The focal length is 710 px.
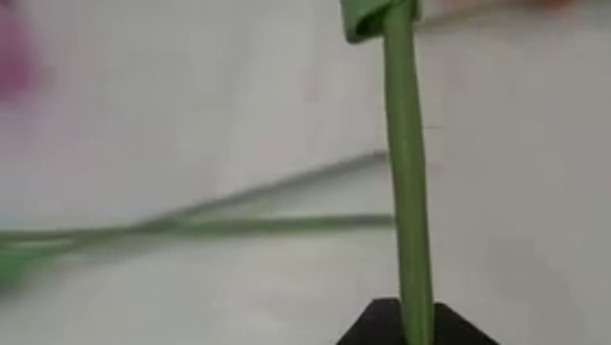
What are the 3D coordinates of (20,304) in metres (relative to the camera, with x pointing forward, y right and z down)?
(0.315, -0.125, 0.058)

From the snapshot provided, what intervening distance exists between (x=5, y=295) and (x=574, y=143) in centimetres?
27.4

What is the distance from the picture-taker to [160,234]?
328 millimetres

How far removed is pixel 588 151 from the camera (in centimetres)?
33.5

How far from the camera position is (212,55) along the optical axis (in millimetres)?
386

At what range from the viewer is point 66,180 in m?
0.349

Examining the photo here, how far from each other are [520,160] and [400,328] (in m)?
0.262

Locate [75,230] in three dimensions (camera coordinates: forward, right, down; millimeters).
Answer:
(327, -104, 27)

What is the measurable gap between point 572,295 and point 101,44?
10.84 inches

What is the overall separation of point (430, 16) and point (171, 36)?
0.142m

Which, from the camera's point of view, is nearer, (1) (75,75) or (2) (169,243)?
(2) (169,243)

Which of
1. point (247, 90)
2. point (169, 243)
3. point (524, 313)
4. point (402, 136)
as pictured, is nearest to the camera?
point (402, 136)

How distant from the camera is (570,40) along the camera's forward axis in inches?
14.68

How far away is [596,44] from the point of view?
0.370 m

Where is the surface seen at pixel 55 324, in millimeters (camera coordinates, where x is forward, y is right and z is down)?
(309, -108, 66)

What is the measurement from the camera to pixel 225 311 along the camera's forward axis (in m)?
0.305

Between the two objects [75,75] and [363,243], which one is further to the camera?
[75,75]

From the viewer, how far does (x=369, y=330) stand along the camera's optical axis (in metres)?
0.094

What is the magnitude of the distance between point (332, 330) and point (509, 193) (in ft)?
0.347

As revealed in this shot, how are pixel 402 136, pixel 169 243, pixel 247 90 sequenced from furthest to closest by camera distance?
pixel 247 90
pixel 169 243
pixel 402 136

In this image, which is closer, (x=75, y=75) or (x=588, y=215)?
(x=588, y=215)

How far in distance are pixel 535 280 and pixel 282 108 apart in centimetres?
15.0

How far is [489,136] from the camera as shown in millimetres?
344
